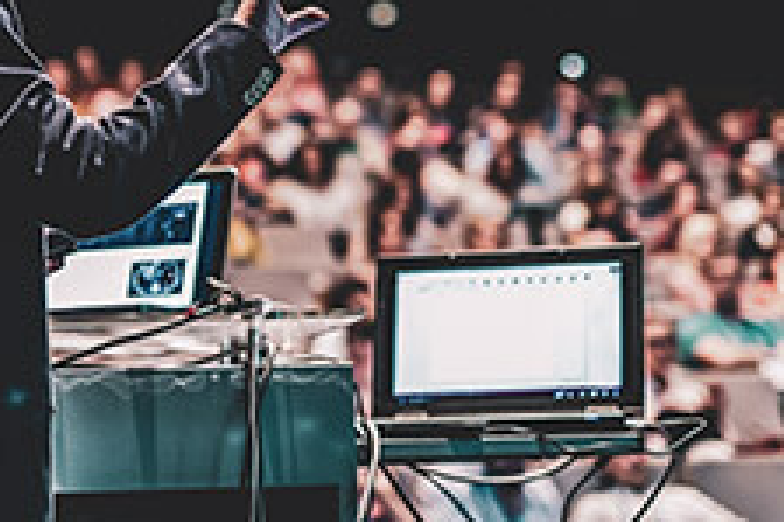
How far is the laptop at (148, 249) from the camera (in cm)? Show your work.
Endpoints: (47, 311), (233, 210)
Real size ≈ 26.7 cm
Size in the image = √((233 - 47)² + (311 - 210)²) = 212 px
Focal length ≈ 1670 px
Depth = focal length · real size / size in the image = 1670 · 26.7 / 212 = 210.3 cm
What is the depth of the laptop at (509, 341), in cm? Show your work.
Endpoints: (374, 334), (643, 331)
Real size ≈ 36.3 cm
Size in the image = √((643 - 374)² + (334 - 331)²) = 269 px
Depth = focal length · real size / size in the image = 1670 · 36.3 / 269 = 225.4 cm
